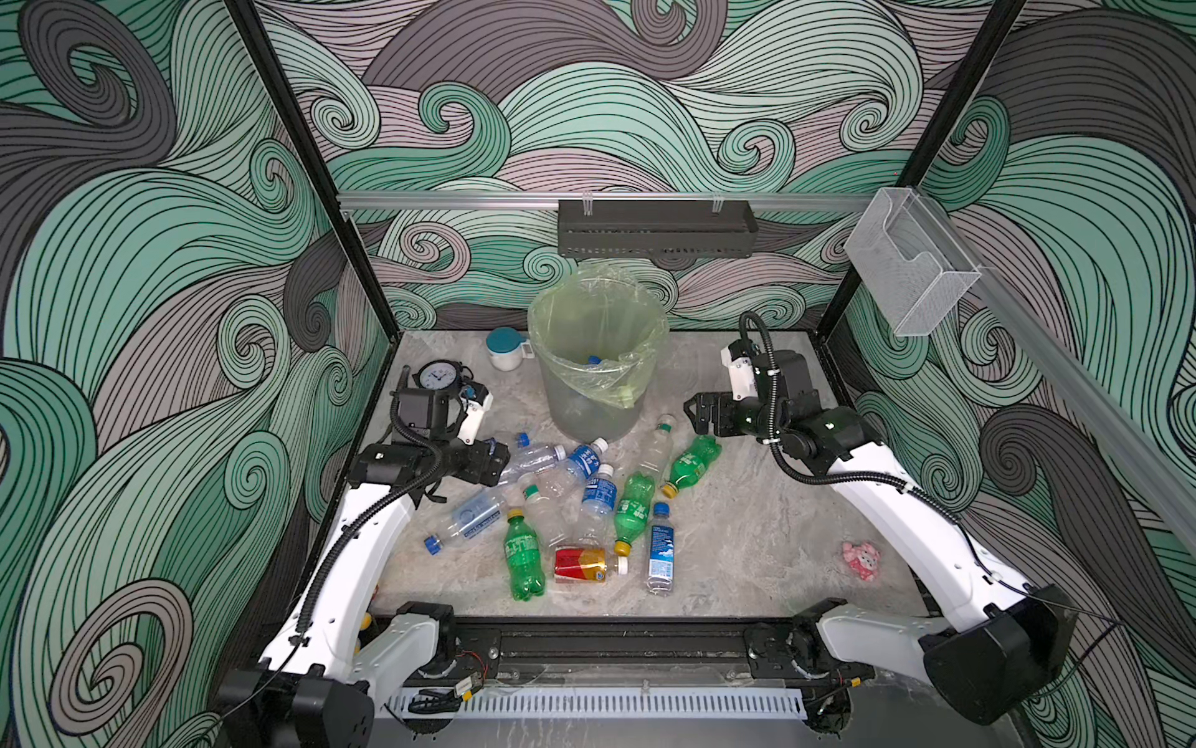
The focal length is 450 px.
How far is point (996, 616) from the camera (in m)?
0.388
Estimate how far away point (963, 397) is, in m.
0.821
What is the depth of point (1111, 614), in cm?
59.2
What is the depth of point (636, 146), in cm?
89.4
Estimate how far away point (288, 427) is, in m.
0.855
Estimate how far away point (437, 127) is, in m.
0.865
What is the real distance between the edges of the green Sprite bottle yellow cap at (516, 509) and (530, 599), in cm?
16.2
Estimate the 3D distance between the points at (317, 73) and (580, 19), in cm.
47.0
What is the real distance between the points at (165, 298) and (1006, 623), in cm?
99.0
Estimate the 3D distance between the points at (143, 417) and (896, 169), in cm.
133.8
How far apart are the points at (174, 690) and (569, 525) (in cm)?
60.3
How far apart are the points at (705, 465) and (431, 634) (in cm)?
57.9
